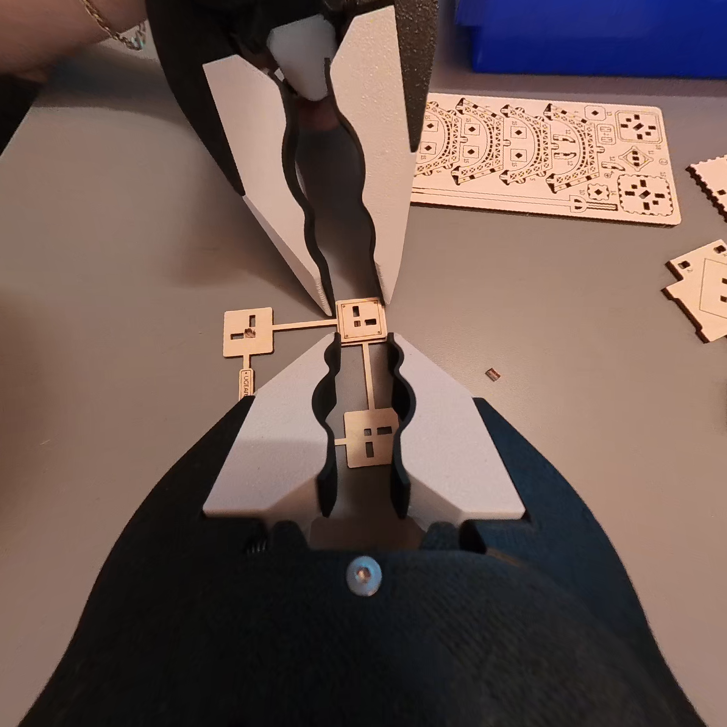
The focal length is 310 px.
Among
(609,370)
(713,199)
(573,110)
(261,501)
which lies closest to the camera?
(261,501)

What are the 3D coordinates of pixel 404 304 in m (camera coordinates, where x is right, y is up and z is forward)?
(0.022, 0.031, 0.164)

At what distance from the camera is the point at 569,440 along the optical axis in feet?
0.465

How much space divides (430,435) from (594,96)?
26.8 centimetres

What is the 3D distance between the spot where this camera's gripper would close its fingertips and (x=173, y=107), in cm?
21.6

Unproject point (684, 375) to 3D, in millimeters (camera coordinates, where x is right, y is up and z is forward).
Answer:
(156, -6, 148)

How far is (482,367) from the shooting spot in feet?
0.501

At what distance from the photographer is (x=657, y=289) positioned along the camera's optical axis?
162 millimetres

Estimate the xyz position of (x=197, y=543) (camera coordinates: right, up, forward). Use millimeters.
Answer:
(-31, -34, 57)

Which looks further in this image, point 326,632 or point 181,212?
point 181,212

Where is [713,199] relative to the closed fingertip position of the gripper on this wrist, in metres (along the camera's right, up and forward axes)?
(0.201, 0.080, 0.023)

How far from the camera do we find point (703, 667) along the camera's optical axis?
11.6cm

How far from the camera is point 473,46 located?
0.205 metres

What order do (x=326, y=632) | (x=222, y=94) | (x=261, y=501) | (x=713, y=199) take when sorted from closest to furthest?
(x=326, y=632), (x=261, y=501), (x=222, y=94), (x=713, y=199)

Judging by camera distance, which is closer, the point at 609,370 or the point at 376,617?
the point at 376,617

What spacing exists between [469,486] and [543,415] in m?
0.099

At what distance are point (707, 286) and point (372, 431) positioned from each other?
189 mm

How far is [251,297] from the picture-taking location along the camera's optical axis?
6.58 inches

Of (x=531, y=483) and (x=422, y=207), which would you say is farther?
(x=422, y=207)

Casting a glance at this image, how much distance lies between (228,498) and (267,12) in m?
0.154

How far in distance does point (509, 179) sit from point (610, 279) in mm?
82

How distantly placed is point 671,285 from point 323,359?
0.186 metres

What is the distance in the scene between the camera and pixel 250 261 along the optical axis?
174mm

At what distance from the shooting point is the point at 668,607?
4.81 inches

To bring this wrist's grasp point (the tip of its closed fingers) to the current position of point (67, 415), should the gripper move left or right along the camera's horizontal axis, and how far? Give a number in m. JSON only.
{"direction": "left", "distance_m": 0.146}

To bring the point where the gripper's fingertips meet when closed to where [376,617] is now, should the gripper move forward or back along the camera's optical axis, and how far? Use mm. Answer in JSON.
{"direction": "back", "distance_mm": 108}

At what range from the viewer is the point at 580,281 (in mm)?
165
